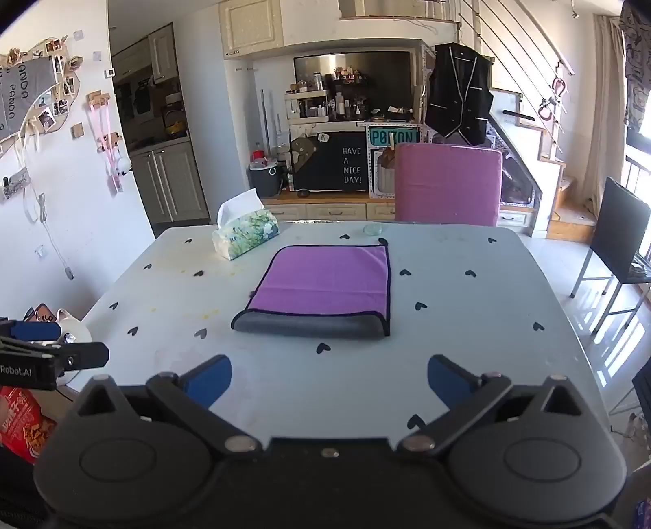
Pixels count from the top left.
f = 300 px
Operator: Would the gripper, opening to 120 mm, be too small for the tissue box at (254,228)?
Robot: No
Operator: If the purple towel at (313,291) marks the destination, how far should the tissue box at (254,228) travel left/right, up/down and forward/back as the camera sees it?
Robot: 172 mm to the right / 167 mm down / 149 mm back
